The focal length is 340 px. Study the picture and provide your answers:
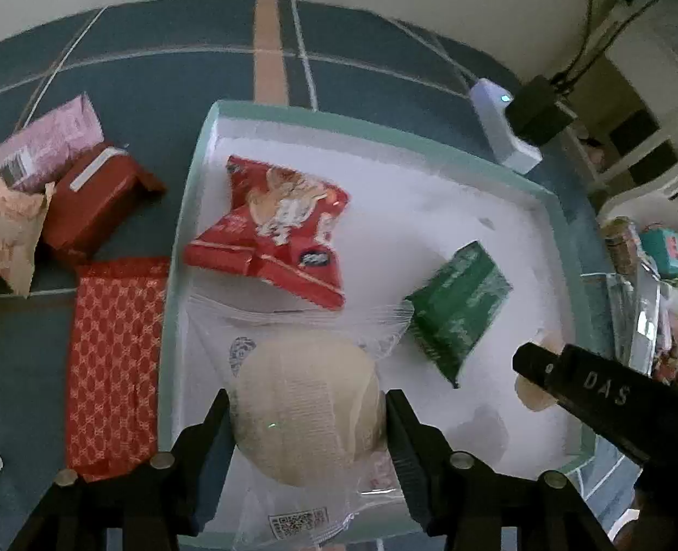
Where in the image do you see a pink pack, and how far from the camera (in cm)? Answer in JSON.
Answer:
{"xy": [42, 142], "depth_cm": 12.9}

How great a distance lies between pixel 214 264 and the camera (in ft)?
0.448

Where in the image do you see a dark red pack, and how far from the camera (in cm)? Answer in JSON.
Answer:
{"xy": [91, 199], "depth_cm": 13.6}

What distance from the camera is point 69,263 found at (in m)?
0.133

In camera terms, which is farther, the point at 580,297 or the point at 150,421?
the point at 580,297

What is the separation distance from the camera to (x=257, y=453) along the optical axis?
93 mm

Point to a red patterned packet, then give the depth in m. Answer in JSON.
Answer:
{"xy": [116, 357], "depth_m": 0.131}

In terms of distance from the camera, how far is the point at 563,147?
1.306 ft

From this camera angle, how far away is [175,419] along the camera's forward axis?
0.418ft

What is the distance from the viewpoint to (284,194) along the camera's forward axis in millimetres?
155

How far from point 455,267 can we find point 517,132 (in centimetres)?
20.0

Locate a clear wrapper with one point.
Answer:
[303,411]

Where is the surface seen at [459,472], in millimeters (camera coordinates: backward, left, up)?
(-68, -31, -47)

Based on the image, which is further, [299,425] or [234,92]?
[234,92]

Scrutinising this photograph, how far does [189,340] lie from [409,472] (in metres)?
0.117

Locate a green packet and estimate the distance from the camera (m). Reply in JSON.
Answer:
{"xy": [459, 308], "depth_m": 0.176}

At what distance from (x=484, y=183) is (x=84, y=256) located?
11.46 inches

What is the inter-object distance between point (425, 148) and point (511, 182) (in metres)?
0.092

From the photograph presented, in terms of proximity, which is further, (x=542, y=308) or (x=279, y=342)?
(x=542, y=308)

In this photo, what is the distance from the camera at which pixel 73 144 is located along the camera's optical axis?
0.142m

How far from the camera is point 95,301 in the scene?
135 millimetres

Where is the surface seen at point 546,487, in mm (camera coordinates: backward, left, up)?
(-59, -54, -50)

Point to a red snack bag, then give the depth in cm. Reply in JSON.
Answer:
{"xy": [277, 226], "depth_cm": 14.5}
